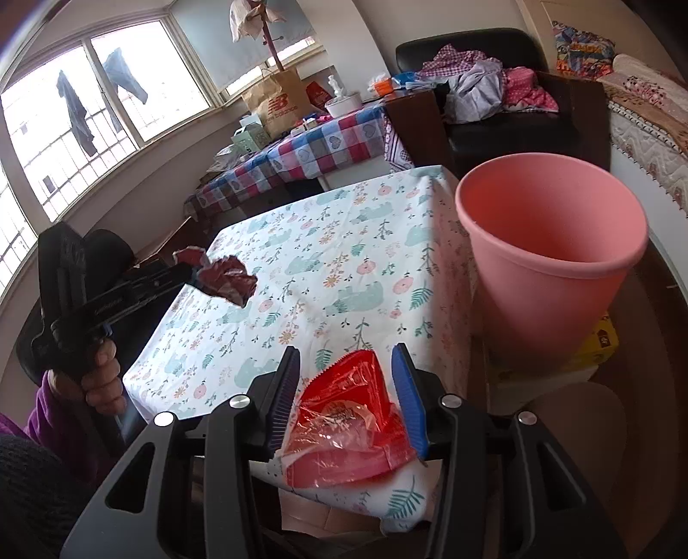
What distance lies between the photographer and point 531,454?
0.157 feet

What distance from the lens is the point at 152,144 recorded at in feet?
3.71

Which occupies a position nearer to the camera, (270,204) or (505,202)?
(505,202)

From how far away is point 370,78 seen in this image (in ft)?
3.84

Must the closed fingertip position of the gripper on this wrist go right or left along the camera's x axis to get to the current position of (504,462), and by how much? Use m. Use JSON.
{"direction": "right", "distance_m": 0.050}

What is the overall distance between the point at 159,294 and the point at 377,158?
1.01m

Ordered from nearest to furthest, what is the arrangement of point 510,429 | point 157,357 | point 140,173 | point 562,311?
point 510,429
point 562,311
point 157,357
point 140,173

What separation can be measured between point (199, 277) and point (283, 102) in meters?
1.39

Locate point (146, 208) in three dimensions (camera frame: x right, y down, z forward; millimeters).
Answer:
(-1154, -438, 1174)

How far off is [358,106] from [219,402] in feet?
4.10

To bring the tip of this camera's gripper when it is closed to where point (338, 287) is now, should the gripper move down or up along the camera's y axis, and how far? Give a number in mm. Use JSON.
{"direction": "up", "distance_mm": 32}

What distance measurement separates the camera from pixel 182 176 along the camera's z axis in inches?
54.50

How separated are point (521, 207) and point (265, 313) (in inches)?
14.63

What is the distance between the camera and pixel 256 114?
1251mm

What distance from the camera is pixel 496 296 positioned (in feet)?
0.78

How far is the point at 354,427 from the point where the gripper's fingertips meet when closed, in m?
0.06

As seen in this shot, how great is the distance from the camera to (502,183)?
28.5 centimetres

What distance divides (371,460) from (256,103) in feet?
5.49

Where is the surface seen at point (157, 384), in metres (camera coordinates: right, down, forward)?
(-0.289, 0.155, 0.310)

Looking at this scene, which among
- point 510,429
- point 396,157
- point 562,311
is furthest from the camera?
point 396,157

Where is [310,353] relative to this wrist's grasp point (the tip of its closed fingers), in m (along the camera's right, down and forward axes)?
(-0.035, 0.030, 0.117)

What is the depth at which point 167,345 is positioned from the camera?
1.233 feet

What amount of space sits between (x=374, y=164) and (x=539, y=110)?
794mm

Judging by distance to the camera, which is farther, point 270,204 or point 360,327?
point 270,204

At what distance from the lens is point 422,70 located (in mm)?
951

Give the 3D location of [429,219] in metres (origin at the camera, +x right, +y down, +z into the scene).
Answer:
(0.100, -0.076, 0.298)

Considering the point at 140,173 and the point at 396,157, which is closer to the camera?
the point at 396,157
